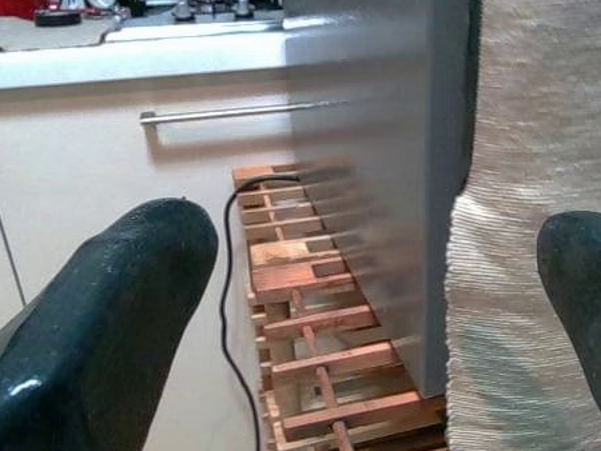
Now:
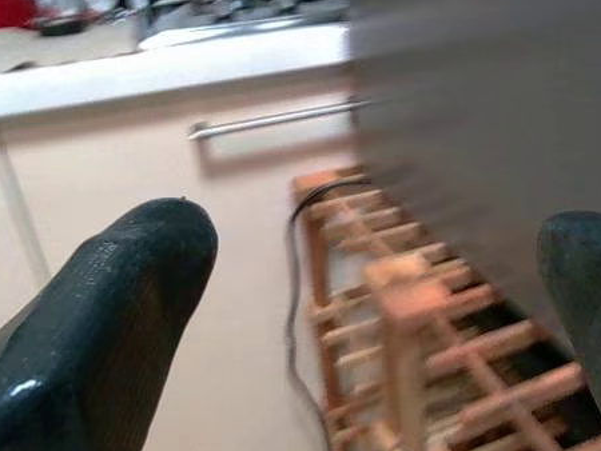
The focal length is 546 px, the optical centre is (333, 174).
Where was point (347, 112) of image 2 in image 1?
[280, 113]
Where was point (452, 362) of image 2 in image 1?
[288, 331]
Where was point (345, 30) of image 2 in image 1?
[284, 38]
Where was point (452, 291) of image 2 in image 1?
[322, 276]
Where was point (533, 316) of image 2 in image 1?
[367, 300]
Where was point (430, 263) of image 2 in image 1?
[315, 251]
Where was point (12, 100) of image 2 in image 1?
out of view
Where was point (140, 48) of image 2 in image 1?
[102, 41]
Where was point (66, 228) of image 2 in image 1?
[23, 194]
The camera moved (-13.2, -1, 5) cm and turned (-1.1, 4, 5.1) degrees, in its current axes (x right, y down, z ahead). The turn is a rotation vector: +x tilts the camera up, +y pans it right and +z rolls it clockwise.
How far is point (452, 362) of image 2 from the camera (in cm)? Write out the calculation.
In image 1: (288, 331)
Lens distortion: small
With the camera's turn undone = (288, 331) rotated by (1.1, -4, -5.1) degrees = (263, 326)
Shift in x = 263 - 452 = -189 px
Pixels from centre = 263 - 333 = -70 px
Depth = (focal length × move right - pixels from centre × move ahead) / shift = (546 × (-13.2) - (-70) × 5) / (-189) = (-7207.2 - (-350)) / (-189) = -6857.2 / (-189) = 36.3 cm
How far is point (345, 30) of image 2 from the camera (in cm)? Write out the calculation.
In image 1: (284, 38)
Lens distortion: small
With the camera's turn undone = (284, 38) rotated by (1.1, -4, -5.1) degrees = (232, 32)
Shift in x = 232 - 345 = -113 px
Pixels from centre = 232 - 333 = -101 px
Depth = (focal length × move right - pixels from centre × move ahead) / shift = (546 × (-13.2) - (-101) × 5) / (-113) = (-7207.2 - (-505)) / (-113) = -6702.2 / (-113) = 59.3 cm
